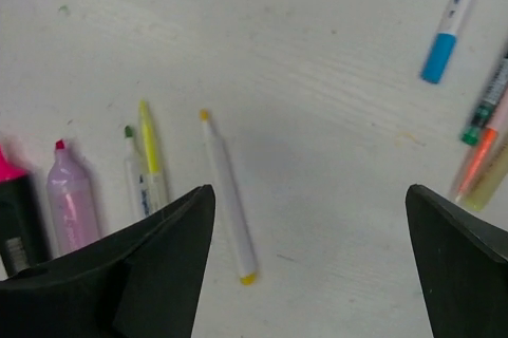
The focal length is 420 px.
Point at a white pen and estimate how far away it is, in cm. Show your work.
Position in the image: (228, 203)
Edges: (202, 110), (251, 283)
Apparent span = √((251 − 202)² + (283 − 110)²) = 180 px
Physical span ≈ 11.4 cm
Depth = focal length × physical span / apparent span = 420 × 11.4 / 180 = 26.6 cm
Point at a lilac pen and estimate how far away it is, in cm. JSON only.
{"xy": [69, 189], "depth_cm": 24.4}
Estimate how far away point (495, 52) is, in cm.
26.8
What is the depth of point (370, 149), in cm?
26.6
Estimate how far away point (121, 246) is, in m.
0.09
